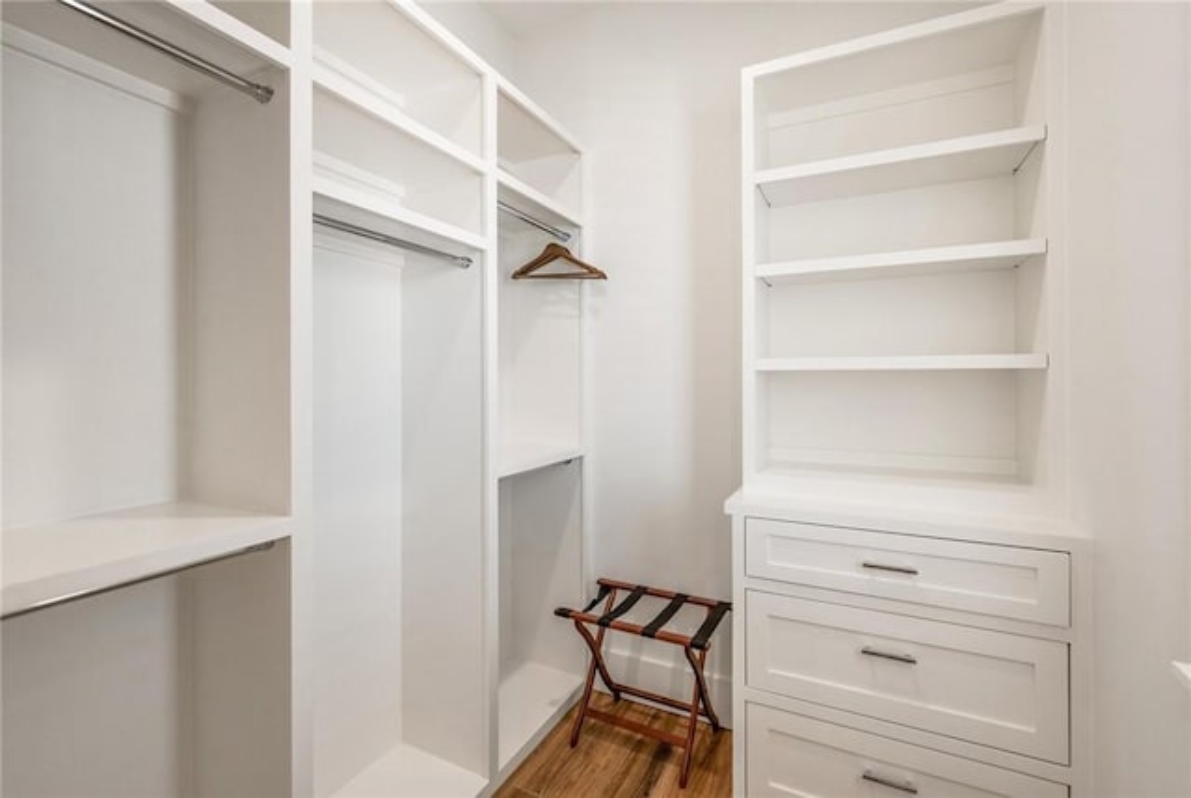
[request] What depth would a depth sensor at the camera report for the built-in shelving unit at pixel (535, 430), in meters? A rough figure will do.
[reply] Around 2.7 m.
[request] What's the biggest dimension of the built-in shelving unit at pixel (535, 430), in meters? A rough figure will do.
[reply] It comes to about 2.6 m.
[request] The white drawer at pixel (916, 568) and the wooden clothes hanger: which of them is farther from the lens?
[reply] I think the wooden clothes hanger.
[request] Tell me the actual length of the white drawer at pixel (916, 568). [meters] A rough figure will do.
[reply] I'd guess 0.8 m.
